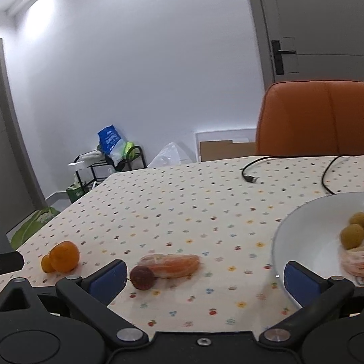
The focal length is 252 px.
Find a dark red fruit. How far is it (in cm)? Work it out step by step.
Position in the image: (142, 277)
Edges: (136, 265), (148, 289)
Apparent size = √((148 - 136)² + (289 - 265)²) = 27 px
Actual size ≈ 2.7 cm
Distance from the camera = focal length × actual size / apparent size = 252 × 2.7 / 27 = 25.2 cm
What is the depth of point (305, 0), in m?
1.101
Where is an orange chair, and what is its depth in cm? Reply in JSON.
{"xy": [336, 122], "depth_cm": 58.3}
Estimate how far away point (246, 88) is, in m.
1.526
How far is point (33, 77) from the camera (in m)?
1.880
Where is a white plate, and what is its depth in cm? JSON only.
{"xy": [301, 229], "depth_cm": 24.7}
